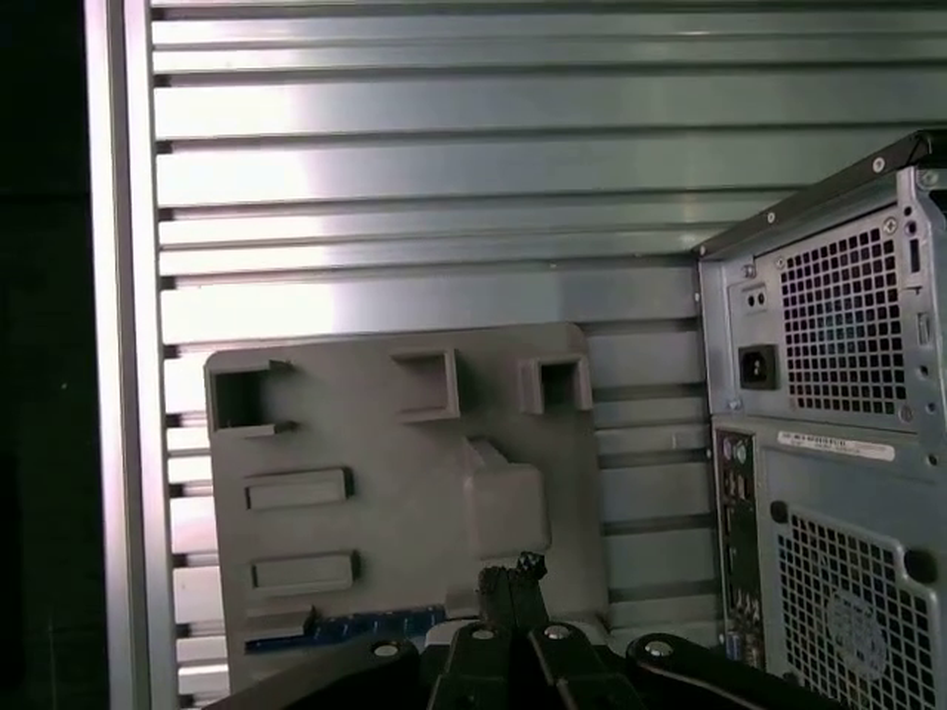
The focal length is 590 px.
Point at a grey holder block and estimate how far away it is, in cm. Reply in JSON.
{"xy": [400, 488], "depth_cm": 33.3}
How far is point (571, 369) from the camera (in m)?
0.316
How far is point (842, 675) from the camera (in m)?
0.240
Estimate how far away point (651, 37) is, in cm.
35.7
